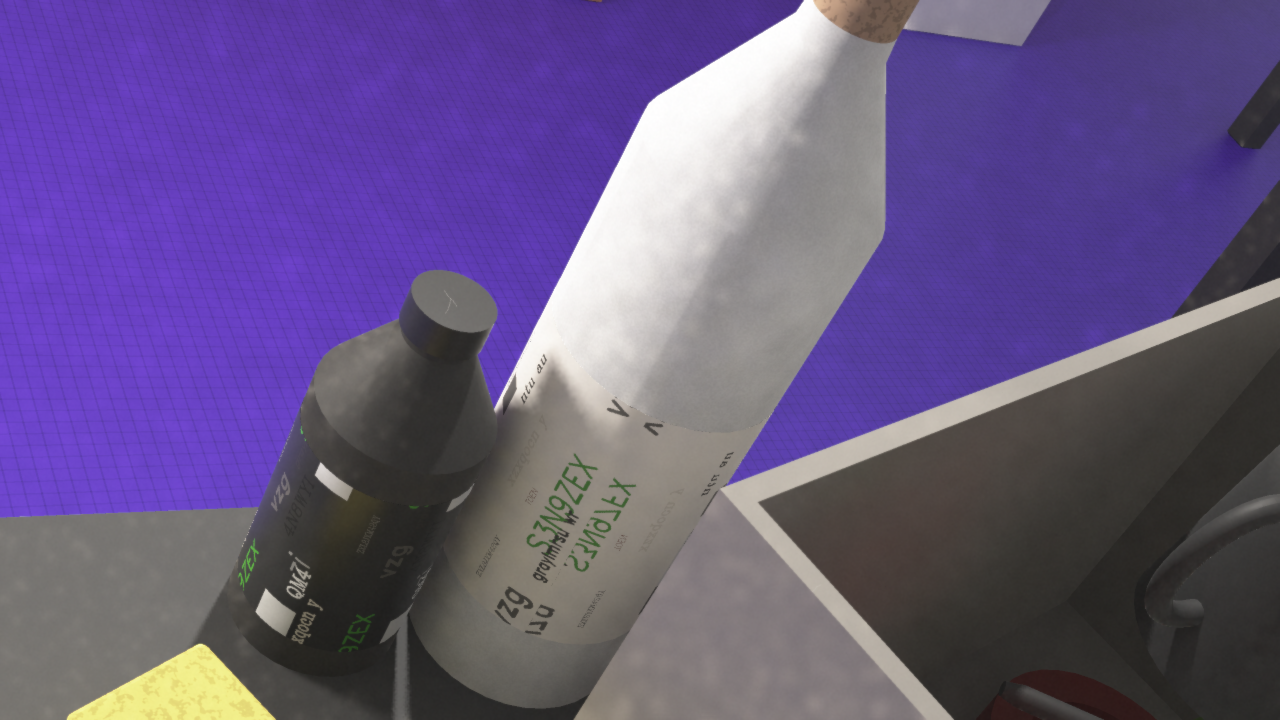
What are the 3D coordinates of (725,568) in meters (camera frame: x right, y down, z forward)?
(0.023, 0.056, 0.486)

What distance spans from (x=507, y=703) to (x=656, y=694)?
0.189 meters

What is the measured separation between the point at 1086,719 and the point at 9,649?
36.9cm

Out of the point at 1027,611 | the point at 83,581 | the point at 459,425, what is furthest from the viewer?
the point at 1027,611

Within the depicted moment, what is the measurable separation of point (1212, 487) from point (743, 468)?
1.083 m

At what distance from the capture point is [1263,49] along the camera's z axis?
3.517 meters

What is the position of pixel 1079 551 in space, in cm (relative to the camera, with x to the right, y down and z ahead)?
(19.8, 8.6, 81.5)

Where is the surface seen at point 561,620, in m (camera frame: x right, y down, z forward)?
(-0.029, 0.095, 0.662)

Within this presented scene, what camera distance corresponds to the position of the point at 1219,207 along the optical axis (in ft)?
9.439

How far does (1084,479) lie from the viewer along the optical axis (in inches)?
28.26

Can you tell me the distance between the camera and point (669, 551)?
0.654 m

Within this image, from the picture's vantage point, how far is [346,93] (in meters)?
2.096

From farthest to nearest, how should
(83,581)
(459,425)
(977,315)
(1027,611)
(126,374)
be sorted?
(977,315) > (126,374) > (1027,611) > (83,581) > (459,425)

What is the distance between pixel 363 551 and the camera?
62.2 centimetres

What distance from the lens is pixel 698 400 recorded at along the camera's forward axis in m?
0.595

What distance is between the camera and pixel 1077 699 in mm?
790

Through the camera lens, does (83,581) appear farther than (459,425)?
Yes

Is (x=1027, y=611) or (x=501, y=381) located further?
(x=501, y=381)

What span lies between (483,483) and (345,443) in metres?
0.072

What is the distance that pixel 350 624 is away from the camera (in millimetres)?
648

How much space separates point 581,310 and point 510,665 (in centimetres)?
15.5

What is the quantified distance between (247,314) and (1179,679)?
123.1 cm

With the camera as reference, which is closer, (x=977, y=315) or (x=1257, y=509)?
(x=1257, y=509)
